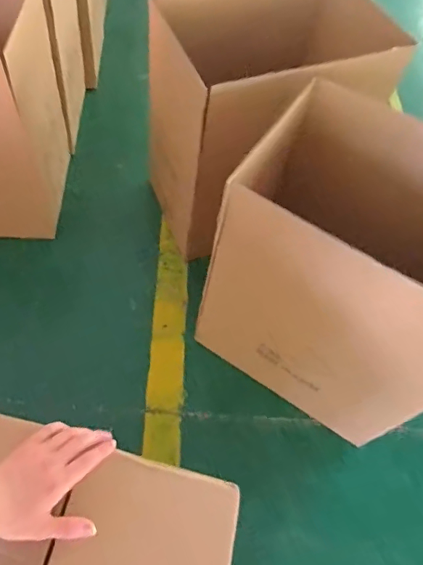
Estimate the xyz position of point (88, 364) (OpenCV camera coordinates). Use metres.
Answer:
(-0.412, 0.264, 1.520)

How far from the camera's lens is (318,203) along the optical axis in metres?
1.229

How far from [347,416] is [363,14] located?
3.502ft

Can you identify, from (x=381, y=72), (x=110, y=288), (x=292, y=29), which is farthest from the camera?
(x=110, y=288)

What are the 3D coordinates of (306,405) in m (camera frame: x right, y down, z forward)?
(0.256, 0.343, 1.388)

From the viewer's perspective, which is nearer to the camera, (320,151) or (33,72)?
(320,151)

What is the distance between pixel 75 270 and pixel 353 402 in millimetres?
1001

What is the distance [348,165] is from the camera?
1.157 metres

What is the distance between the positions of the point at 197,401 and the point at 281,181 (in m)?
0.686

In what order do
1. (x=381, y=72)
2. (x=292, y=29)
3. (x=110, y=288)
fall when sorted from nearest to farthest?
(x=381, y=72)
(x=292, y=29)
(x=110, y=288)

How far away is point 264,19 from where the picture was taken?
1.313 m

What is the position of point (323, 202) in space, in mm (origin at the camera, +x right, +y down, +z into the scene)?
(274, -207, 1223)

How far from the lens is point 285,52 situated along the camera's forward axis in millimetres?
1363

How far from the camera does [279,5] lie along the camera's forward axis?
1293 millimetres

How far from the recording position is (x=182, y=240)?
5.374 feet

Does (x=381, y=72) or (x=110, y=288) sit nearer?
(x=381, y=72)

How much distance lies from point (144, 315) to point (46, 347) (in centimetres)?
34.6

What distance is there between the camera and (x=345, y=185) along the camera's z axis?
3.884 ft

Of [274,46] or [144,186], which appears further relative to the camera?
[144,186]

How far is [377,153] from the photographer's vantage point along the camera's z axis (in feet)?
3.690

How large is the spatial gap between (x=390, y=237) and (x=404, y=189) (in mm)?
118

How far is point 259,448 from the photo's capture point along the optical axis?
4.693 feet

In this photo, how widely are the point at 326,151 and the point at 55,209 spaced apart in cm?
101.5
